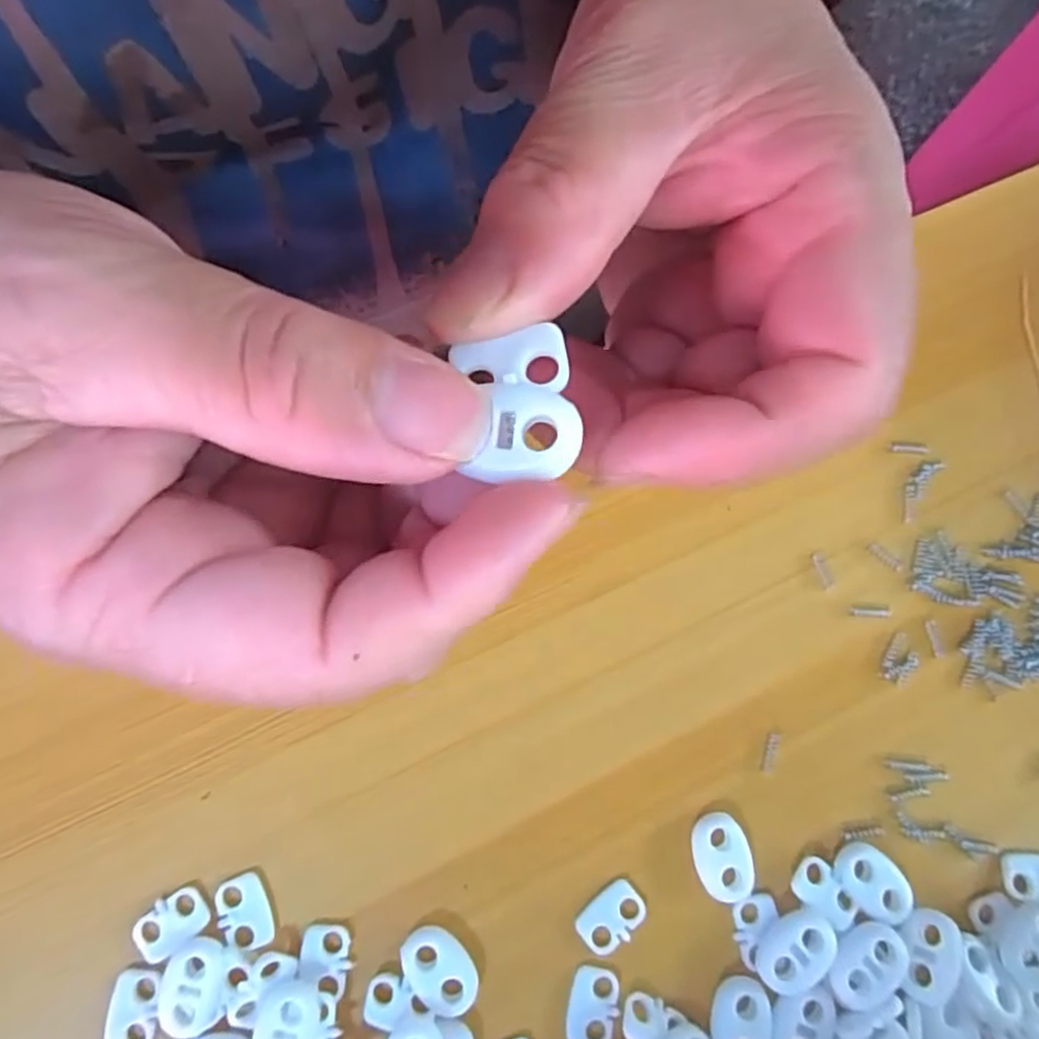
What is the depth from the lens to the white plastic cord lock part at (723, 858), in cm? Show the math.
Opposite edges: (711, 812), (733, 905)
Actual span parallel to the image plane ~ 2.6 cm
Span in pixels = sqrt((733 - 711)**2 + (905 - 812)**2) = 96 px
Focal length ~ 710 px
Depth = focal length * actual span / span in pixels = 710 * 2.6 / 96 = 19.2 cm
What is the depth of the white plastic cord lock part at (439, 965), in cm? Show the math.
Opposite edges: (440, 926), (440, 1017)
Actual span parallel to the image plane ~ 2.4 cm
Span in pixels = 1017 - 926 = 91 px
Depth = focal length * actual span / span in pixels = 710 * 2.4 / 91 = 18.7 cm
